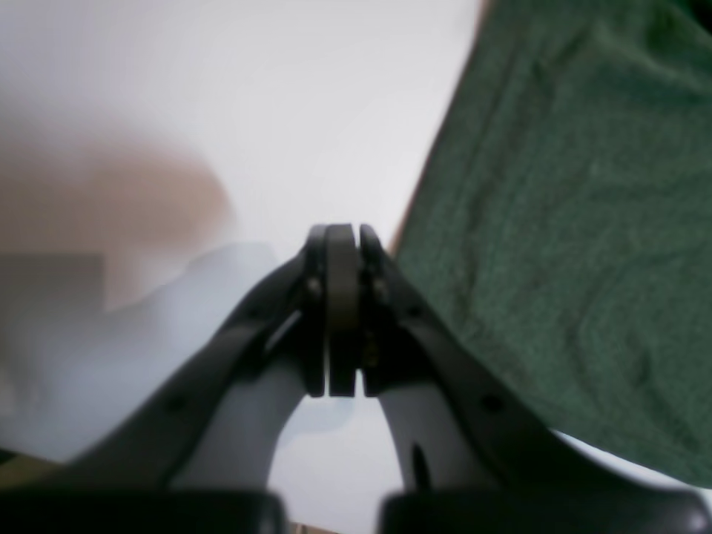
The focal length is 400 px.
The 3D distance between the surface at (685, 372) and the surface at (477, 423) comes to 9.0 inches.
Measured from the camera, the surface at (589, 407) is 8.7 inches away.
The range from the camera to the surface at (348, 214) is 7.5 inches.
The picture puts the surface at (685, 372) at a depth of 8.7 inches.
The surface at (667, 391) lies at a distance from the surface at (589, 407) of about 1.7 inches.
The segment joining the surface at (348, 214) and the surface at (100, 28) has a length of 5.1 inches.
